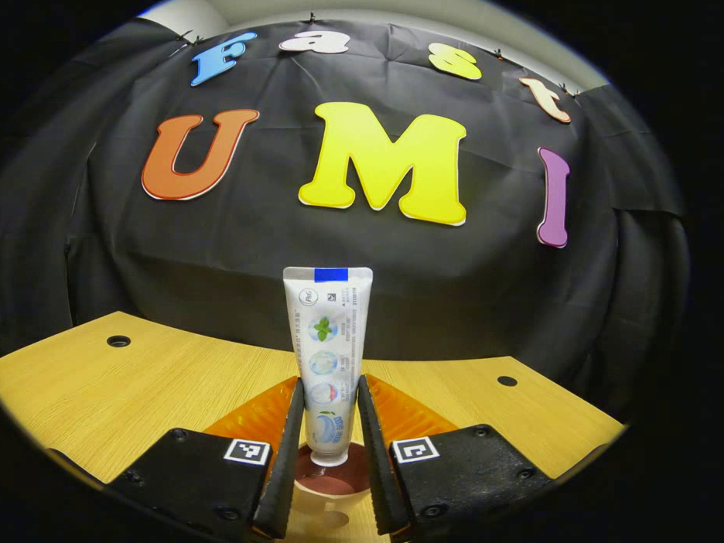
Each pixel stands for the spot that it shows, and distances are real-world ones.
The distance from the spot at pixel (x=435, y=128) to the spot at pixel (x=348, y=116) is 202 millimetres.
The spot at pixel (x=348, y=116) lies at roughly 449 millimetres from the camera.
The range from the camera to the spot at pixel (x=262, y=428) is 77 millimetres.
